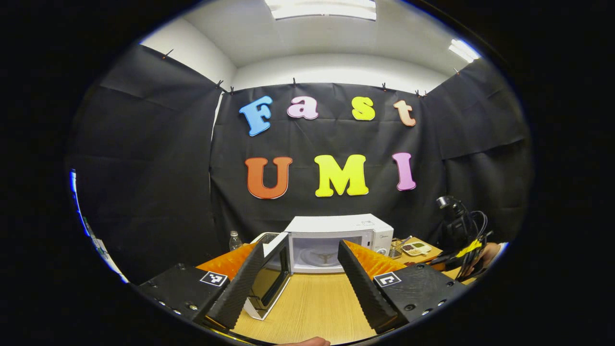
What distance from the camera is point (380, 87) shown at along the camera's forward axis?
1010 millimetres

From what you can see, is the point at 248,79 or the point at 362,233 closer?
the point at 362,233

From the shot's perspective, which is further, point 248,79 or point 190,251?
point 248,79

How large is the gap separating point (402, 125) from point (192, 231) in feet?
5.475

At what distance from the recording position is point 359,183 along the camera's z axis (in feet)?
2.968

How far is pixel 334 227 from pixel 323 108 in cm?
88.9

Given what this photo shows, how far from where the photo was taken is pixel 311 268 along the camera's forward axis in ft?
1.687

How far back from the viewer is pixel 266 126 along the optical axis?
98.8 centimetres

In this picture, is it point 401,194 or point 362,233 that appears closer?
point 362,233

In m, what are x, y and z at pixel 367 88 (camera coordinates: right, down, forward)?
(0.514, -0.816, 0.998)

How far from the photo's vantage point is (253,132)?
38.76 inches

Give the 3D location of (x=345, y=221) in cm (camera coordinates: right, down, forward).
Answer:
(17.5, 22.6, 62.4)

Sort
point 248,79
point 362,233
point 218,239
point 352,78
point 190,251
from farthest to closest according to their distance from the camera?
1. point 248,79
2. point 352,78
3. point 218,239
4. point 190,251
5. point 362,233

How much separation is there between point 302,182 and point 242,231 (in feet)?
1.851

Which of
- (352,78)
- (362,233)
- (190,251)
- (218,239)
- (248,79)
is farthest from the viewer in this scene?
(248,79)

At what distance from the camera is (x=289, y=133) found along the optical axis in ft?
3.232

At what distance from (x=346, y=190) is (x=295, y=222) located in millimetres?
420

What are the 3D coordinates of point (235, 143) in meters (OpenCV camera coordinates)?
(-0.478, -0.251, 0.964)

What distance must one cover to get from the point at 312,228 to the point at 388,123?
0.972m

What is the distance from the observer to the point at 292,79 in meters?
1.051

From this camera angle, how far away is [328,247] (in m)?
0.554

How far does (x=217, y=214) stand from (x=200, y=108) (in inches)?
33.64

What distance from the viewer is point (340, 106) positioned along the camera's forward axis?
98.8 centimetres
